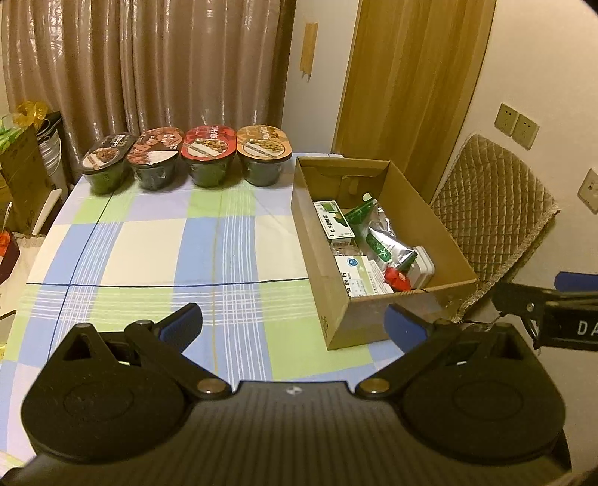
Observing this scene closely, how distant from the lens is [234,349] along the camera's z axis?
0.36 metres

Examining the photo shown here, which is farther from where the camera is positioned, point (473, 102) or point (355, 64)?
point (473, 102)

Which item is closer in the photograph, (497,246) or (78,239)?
(78,239)

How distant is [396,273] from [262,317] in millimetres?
226

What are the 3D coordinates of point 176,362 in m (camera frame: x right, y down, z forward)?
(-0.033, 0.035, 0.068)

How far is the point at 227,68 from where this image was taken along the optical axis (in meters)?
1.26

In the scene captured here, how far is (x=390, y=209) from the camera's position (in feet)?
1.91

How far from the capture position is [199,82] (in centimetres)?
129.9

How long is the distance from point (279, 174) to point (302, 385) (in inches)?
24.36

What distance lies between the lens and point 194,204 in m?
0.58

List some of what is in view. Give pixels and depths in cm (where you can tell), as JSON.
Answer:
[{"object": "checked cloth", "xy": [168, 242], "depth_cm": 49.4}, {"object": "cream wall", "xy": [541, 56]}]

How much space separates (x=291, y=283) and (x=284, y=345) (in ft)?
0.37

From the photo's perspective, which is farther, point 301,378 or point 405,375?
point 301,378

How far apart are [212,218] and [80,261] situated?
29.2cm

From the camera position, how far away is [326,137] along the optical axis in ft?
2.83

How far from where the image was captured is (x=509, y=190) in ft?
2.06

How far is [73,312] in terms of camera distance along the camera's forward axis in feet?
1.14

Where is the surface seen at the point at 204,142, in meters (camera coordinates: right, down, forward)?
(-0.211, -0.225, 0.612)
